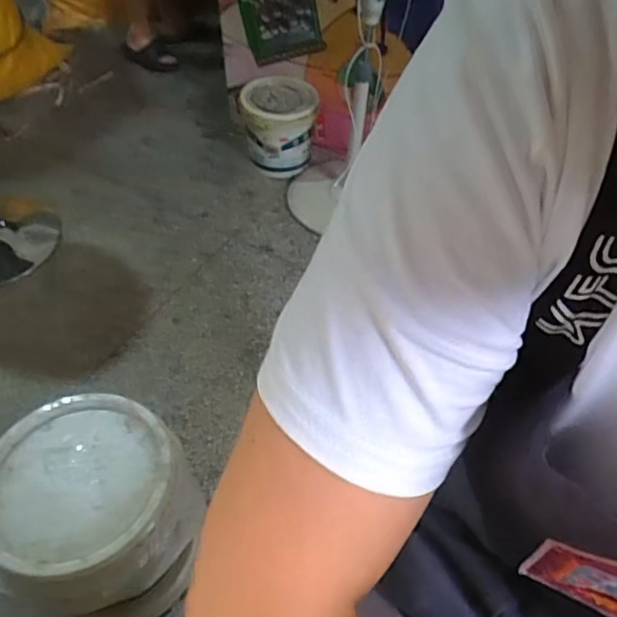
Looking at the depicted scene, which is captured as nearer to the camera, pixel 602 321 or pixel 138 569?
pixel 602 321

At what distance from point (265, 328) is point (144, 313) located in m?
0.332

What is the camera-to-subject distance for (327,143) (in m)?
1.936

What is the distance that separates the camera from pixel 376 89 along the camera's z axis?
1547 mm

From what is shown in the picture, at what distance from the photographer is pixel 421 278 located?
180mm

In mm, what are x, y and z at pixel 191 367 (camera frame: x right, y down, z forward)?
(-287, 144, 1379)

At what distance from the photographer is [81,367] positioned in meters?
1.448

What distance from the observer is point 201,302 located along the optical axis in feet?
5.022

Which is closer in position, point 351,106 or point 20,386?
point 20,386

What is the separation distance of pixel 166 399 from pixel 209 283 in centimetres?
39.1

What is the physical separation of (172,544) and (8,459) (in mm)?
243

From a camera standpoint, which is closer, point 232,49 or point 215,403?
point 215,403

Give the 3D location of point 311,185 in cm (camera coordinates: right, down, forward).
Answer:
(0.8, -38.8, 177.7)

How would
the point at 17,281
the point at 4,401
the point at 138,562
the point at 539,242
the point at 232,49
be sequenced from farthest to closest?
the point at 232,49 > the point at 17,281 > the point at 4,401 > the point at 138,562 > the point at 539,242

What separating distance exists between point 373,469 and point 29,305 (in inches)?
59.39

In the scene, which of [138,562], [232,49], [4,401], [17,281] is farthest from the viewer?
[232,49]

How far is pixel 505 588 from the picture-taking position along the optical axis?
1.259ft

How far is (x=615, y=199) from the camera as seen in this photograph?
0.545 ft

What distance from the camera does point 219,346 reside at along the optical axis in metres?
1.426

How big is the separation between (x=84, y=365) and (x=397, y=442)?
139.2 cm

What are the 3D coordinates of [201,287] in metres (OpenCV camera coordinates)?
(-0.297, -0.058, 1.562)

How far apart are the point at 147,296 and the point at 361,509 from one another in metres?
1.401

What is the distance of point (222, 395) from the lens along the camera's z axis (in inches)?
52.89
